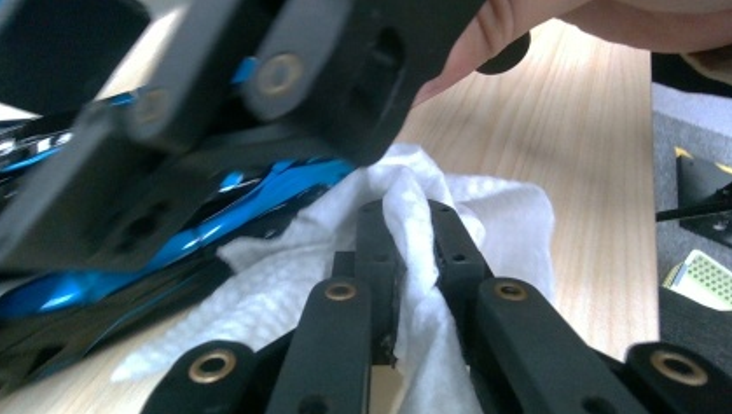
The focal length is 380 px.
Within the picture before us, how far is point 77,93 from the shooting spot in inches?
3.56

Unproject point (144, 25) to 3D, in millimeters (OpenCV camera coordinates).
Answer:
(-52, -43, 89)

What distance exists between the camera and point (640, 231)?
143 mm

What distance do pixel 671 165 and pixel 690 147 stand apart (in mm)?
150

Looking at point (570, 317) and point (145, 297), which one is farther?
point (570, 317)

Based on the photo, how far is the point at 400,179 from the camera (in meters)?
0.097

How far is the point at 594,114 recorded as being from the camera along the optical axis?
0.181 metres

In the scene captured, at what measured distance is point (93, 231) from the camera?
0.057 m

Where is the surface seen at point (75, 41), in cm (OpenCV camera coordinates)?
(-6.4, -3.7, 8.3)

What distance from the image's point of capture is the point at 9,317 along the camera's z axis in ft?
0.243

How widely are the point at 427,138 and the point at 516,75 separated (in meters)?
0.072

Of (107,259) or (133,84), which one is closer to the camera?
(107,259)

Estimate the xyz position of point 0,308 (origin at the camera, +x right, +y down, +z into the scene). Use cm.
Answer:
(-7.1, 2.0, 7.3)

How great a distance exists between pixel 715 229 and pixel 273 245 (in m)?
1.396

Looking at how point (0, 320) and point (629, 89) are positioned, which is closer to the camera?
point (0, 320)

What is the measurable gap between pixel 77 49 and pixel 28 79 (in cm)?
1.2

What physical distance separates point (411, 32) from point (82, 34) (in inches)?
3.17

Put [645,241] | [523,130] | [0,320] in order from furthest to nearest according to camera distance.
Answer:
[523,130] → [645,241] → [0,320]

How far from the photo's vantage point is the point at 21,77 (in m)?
0.082

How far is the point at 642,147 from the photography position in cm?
17.2

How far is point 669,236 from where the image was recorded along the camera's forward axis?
1.045m

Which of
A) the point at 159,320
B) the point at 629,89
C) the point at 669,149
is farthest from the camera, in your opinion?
the point at 669,149

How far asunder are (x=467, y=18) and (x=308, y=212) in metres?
0.065
